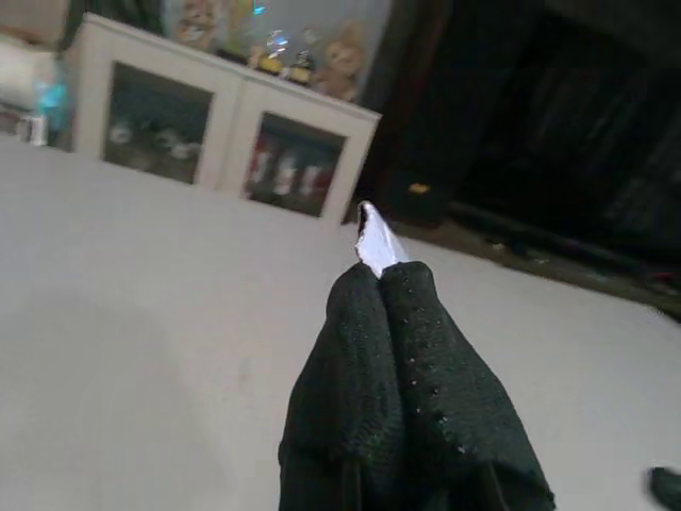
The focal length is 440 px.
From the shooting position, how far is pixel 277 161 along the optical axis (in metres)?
1.108

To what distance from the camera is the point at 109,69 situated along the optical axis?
0.906 meters

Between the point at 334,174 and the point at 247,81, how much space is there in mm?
305

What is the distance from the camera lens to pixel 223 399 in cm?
27.8

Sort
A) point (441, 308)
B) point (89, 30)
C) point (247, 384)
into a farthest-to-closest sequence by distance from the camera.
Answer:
point (89, 30) > point (247, 384) > point (441, 308)

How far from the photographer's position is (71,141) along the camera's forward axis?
37.85 inches

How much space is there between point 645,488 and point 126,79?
3.563 feet

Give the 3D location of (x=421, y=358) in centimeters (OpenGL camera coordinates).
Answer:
(1.1, -1.5, -6.5)

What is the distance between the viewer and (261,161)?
110.0 centimetres

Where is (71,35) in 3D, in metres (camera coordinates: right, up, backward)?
(-0.702, 0.565, -1.103)

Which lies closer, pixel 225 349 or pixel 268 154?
pixel 225 349

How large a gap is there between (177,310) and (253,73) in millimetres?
783

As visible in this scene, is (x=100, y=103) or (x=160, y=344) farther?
(x=100, y=103)

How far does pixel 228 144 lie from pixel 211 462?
2.969ft

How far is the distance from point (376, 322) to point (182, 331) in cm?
29.1

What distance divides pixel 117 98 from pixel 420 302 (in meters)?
1.079

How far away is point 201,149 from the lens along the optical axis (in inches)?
40.62

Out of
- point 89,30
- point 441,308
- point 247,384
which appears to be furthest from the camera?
point 89,30

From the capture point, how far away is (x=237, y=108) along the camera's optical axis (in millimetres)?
998

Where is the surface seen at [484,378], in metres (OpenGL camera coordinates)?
(0.021, -0.019, -0.066)

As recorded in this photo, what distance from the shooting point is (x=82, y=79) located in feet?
2.953

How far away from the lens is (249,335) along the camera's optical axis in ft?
1.154

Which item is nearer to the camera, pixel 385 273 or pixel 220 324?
pixel 385 273
